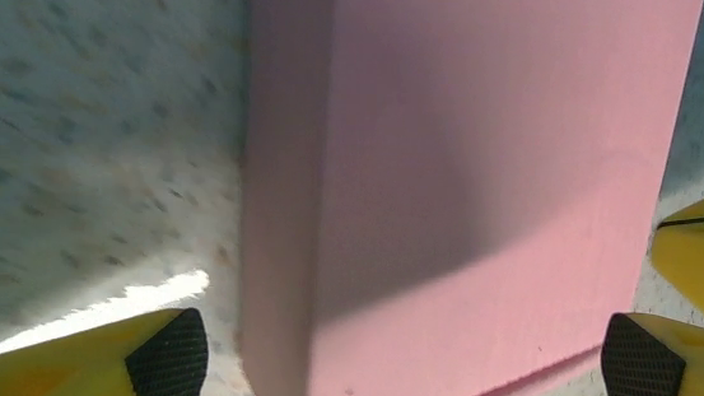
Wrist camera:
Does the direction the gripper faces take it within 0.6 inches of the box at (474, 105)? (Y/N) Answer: N
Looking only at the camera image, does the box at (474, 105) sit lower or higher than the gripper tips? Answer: higher
